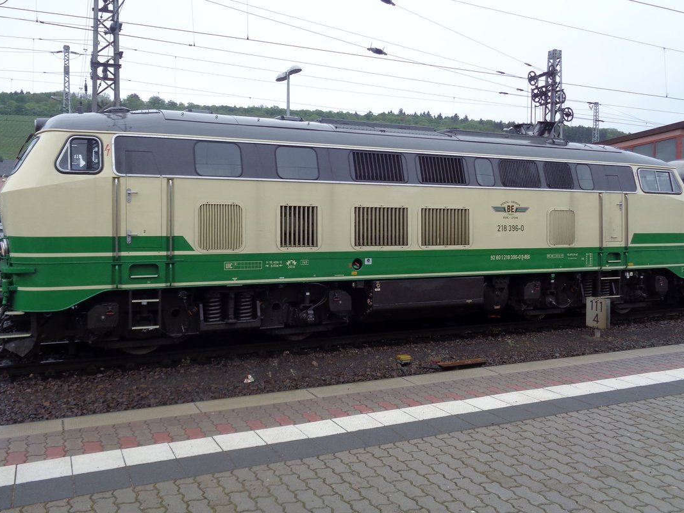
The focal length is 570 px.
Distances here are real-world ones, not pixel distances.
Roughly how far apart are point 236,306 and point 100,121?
11.2 feet

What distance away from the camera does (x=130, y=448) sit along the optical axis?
5.12 m

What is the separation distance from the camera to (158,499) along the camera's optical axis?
163 inches

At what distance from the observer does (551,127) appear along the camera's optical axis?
560 inches

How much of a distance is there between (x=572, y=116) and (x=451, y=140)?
10821 millimetres

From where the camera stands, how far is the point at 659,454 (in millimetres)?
5129

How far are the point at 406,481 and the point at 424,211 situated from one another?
6416 millimetres

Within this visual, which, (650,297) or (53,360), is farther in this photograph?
(650,297)

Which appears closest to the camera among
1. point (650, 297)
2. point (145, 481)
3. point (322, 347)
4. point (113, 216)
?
point (145, 481)

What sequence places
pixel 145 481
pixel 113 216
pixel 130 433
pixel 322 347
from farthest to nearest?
pixel 322 347 > pixel 113 216 > pixel 130 433 > pixel 145 481

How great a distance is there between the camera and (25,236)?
297 inches

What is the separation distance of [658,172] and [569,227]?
318 centimetres

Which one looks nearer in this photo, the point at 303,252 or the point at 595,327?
the point at 303,252

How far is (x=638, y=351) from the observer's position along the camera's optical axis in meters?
9.62

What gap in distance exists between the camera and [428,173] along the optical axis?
34.2 ft

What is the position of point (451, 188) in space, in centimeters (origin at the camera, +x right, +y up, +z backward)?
(202, 126, -1061)

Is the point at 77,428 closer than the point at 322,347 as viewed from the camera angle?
Yes

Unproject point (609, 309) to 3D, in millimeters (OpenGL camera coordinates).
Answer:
(5141, -1017, -11104)

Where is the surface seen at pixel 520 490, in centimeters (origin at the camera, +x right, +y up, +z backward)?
(137, -179, -442)

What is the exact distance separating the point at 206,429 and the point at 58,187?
4156 millimetres

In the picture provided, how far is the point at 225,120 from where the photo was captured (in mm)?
9084

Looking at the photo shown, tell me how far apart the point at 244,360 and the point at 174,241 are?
2.18m

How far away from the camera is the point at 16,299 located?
764 centimetres
